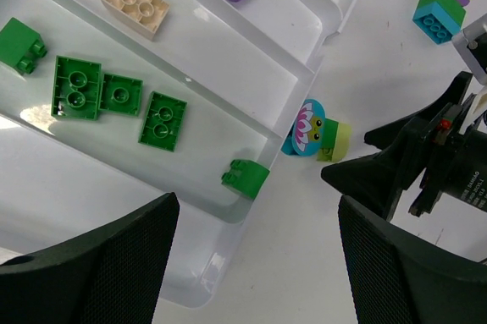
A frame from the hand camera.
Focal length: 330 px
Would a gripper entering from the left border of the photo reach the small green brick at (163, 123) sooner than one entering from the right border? Yes.
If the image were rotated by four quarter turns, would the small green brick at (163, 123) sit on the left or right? Left.
